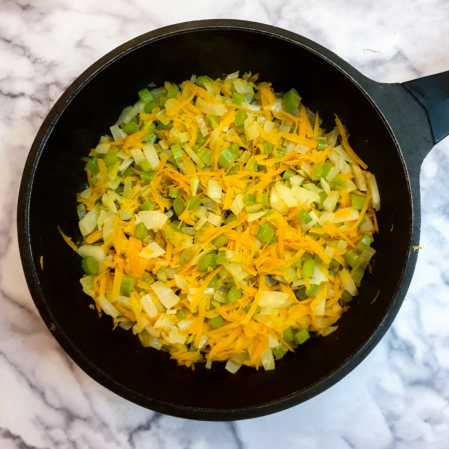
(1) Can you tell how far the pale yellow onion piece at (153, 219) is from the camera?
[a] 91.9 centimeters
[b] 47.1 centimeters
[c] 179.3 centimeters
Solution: [b]
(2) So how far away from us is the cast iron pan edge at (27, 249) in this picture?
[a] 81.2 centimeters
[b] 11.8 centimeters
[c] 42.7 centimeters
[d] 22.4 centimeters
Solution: [c]
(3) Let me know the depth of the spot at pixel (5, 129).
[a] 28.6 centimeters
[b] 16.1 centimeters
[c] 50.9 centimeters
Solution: [c]
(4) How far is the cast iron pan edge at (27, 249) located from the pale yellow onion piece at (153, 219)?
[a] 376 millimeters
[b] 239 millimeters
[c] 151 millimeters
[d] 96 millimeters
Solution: [d]
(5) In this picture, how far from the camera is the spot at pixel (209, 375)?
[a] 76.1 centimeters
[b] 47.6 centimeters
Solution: [b]
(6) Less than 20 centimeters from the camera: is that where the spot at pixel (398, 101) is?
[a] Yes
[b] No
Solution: [b]
